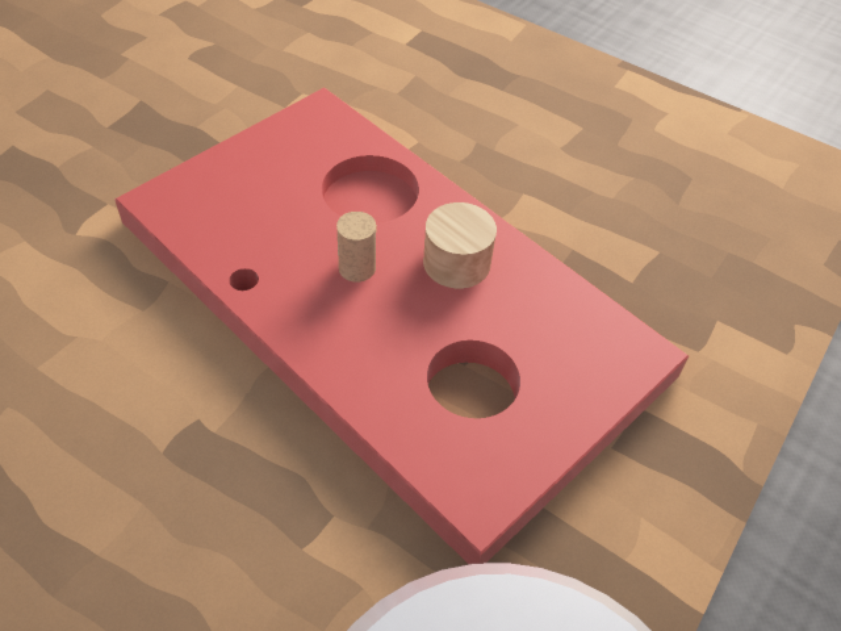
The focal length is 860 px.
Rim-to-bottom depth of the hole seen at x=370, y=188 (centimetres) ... 0.7 centimeters
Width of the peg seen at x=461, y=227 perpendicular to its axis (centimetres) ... 2.1 centimeters
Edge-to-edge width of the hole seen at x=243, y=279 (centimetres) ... 0.9 centimeters
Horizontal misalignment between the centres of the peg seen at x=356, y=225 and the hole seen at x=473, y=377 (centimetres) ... 5.3 centimeters
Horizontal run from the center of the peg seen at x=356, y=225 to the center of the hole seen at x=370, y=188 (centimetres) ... 3.5 centimeters
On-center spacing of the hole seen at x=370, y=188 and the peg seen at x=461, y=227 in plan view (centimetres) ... 4.2 centimeters
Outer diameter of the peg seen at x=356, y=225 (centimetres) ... 1.1 centimeters
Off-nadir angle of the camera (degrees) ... 38 deg
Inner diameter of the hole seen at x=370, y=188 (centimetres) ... 3.2 centimeters
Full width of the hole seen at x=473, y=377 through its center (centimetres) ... 2.6 centimeters
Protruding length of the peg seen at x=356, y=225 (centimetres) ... 1.9 centimeters
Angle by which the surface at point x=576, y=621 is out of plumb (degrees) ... 90 deg
